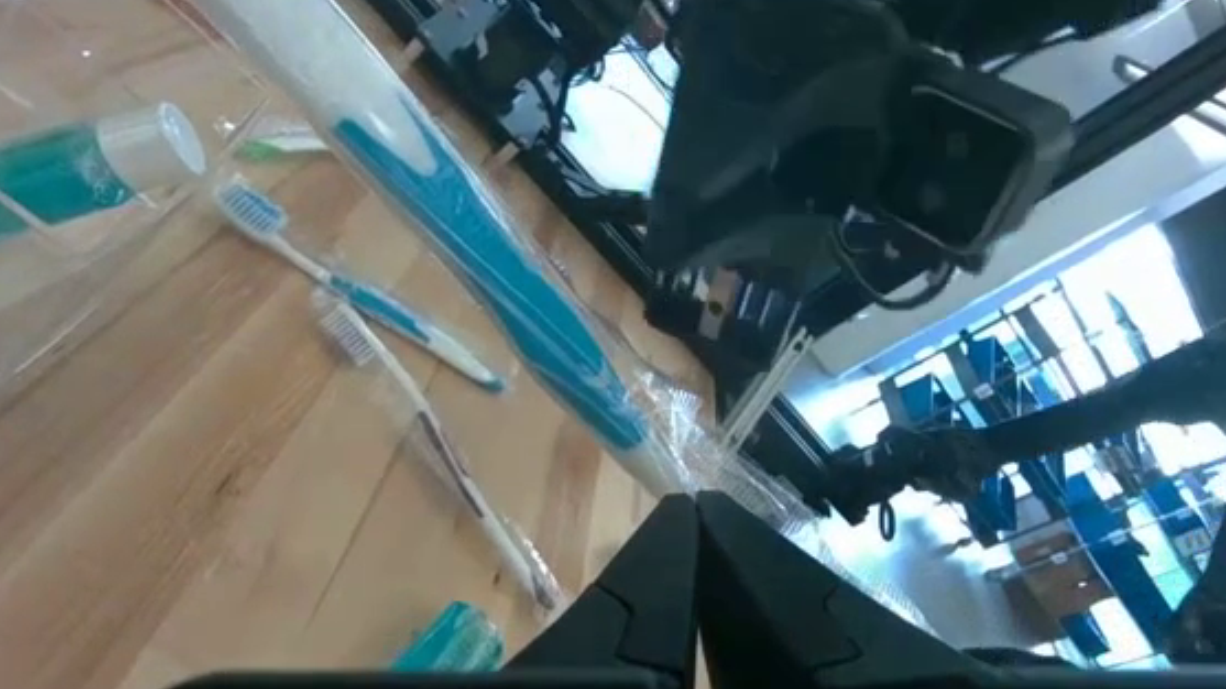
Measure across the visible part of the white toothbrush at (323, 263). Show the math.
Real span ≈ 18.0 cm
Edges: (218, 188), (501, 390)
Span in the image = √((501 − 218)² + (390 − 188)²) = 348 px
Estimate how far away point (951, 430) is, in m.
0.807
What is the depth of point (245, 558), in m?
0.262
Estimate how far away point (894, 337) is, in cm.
464.4
